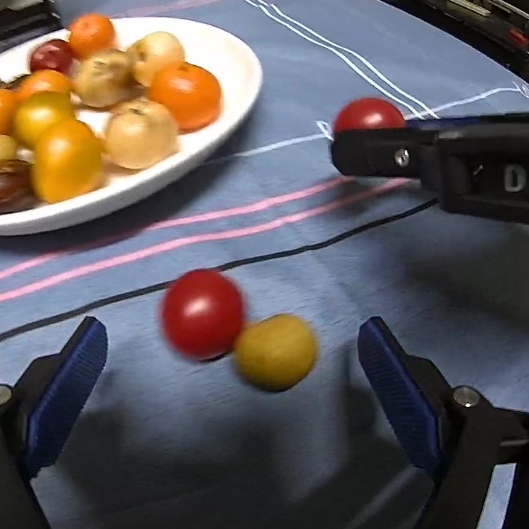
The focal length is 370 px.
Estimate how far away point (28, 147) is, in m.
0.184
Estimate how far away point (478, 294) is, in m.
0.145
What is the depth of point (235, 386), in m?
0.125
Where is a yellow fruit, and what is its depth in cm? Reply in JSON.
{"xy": [275, 352], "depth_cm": 11.5}
